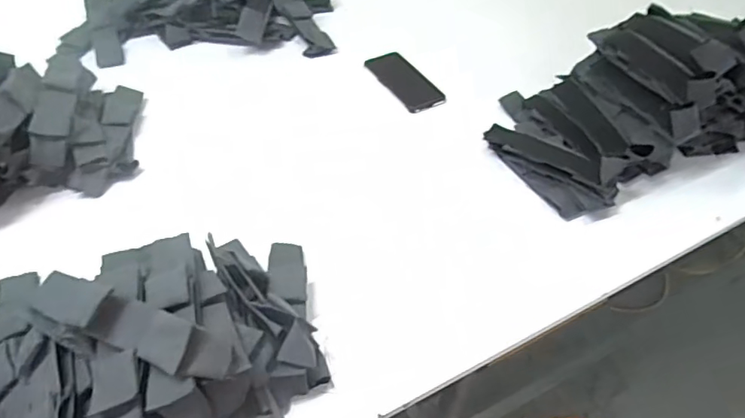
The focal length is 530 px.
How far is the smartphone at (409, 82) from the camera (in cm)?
99.1
